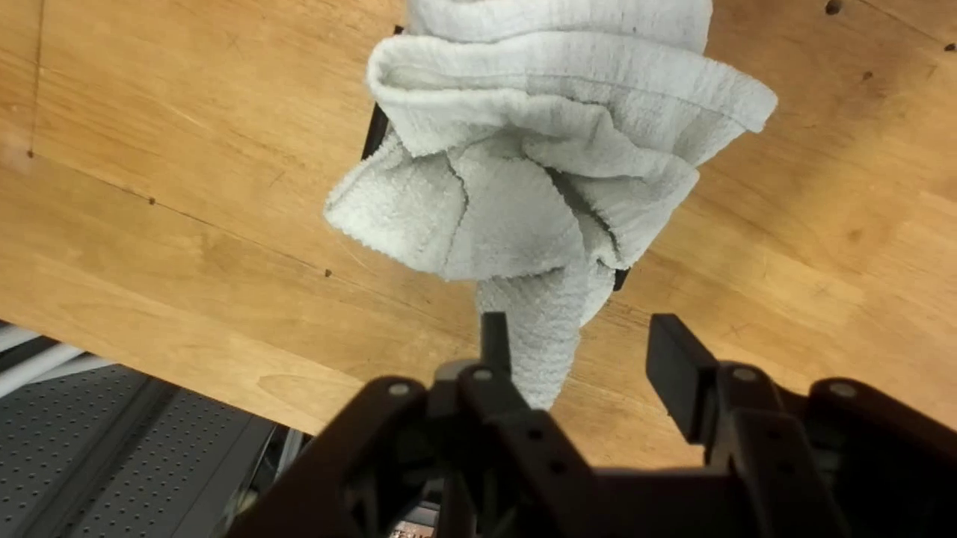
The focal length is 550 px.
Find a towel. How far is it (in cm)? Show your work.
Position in the image: (517, 164)
Edge pixels: (397, 33), (659, 232)
Apparent size = √((659 − 397)² + (232 − 33)²) = 329 px
Actual size ≈ 13.1 cm
Distance from the camera = focal length × actual size ÷ apparent size = 550 × 13.1 ÷ 329 = 21.9 cm
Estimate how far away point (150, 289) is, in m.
0.423
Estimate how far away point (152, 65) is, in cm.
36.1
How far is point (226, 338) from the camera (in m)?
0.436
